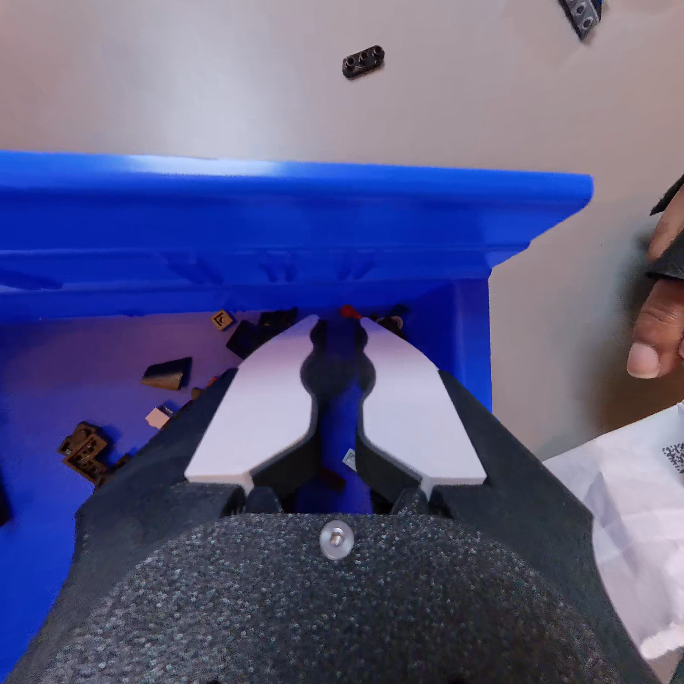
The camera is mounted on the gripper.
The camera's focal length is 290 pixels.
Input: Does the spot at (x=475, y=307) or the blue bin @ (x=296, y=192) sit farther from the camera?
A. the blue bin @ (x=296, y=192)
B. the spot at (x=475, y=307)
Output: B
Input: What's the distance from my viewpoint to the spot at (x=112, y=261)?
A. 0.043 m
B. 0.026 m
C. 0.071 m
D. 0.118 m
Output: C
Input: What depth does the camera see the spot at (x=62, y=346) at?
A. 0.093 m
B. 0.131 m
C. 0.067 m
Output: B
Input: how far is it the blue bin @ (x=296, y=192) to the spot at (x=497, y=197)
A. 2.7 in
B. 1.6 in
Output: B
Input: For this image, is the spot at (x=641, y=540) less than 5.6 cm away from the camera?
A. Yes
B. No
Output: B
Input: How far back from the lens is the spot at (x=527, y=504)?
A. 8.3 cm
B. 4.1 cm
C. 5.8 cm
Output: C
